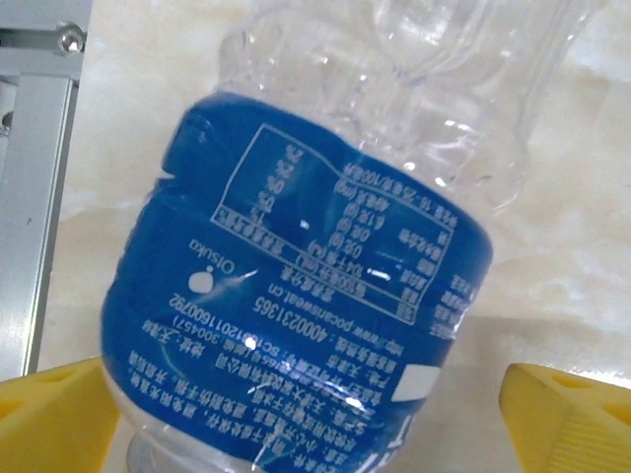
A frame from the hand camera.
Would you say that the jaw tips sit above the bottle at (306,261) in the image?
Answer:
no
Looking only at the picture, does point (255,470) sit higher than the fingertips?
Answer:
no
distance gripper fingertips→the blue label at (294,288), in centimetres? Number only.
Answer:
4.9
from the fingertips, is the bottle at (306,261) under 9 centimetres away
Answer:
yes
